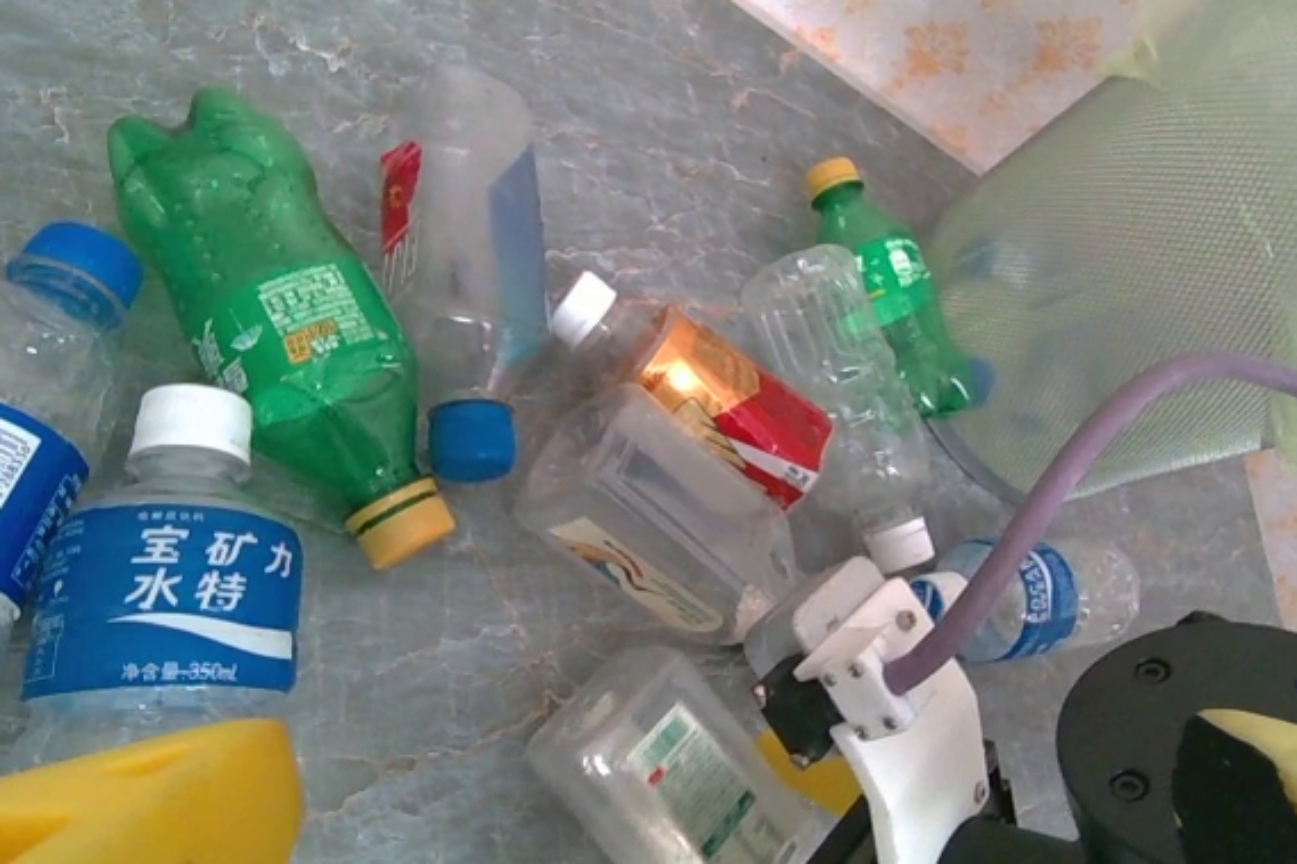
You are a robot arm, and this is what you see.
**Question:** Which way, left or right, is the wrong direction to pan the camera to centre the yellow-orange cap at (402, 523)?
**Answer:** Right

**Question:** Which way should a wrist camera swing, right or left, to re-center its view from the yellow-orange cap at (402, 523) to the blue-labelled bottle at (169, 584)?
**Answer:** Left

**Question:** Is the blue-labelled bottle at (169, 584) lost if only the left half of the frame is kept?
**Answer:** No

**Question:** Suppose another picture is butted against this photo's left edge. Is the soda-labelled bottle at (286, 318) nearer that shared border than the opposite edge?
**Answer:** Yes

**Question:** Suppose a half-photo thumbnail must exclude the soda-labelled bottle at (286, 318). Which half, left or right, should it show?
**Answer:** Right

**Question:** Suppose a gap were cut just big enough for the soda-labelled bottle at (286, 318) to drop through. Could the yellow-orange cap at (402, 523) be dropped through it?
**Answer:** Yes

